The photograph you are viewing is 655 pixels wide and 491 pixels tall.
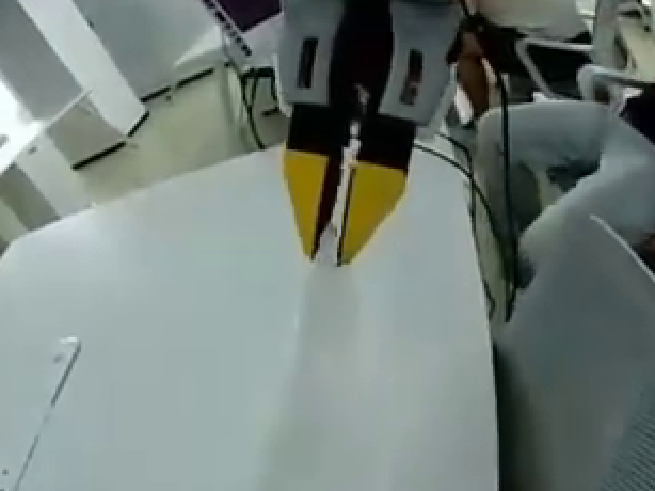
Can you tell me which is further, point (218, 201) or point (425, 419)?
point (218, 201)

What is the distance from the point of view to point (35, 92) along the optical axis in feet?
11.596

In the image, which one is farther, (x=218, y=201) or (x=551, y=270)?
(x=218, y=201)

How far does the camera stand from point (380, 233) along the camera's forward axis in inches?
22.72

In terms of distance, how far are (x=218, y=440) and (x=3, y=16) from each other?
14.634 ft

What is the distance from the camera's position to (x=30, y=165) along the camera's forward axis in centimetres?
264.4

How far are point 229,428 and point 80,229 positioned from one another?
73.3 centimetres

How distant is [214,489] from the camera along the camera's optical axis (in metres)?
0.367

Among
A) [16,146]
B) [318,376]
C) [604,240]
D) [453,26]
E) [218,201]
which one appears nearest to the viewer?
[453,26]

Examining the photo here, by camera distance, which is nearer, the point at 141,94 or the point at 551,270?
the point at 551,270

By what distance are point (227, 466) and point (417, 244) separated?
331mm

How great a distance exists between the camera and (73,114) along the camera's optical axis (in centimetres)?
363.3

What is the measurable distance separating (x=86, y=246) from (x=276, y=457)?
2.254 feet

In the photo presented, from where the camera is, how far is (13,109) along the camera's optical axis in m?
4.135

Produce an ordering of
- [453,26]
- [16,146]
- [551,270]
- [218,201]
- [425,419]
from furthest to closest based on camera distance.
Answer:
[16,146] → [218,201] → [425,419] → [551,270] → [453,26]

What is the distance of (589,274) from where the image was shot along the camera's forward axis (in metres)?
0.290

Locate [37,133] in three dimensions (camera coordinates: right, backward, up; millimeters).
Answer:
(-2054, -2788, 944)

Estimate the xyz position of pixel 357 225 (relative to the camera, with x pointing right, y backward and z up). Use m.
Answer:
(0.013, -0.199, 0.009)

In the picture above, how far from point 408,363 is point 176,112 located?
14.018ft

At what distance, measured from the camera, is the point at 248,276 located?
59.3 cm

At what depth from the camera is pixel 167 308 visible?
0.599 m

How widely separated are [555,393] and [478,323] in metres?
0.134

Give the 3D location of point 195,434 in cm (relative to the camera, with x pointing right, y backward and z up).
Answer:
(-13.4, -42.3, -19.4)
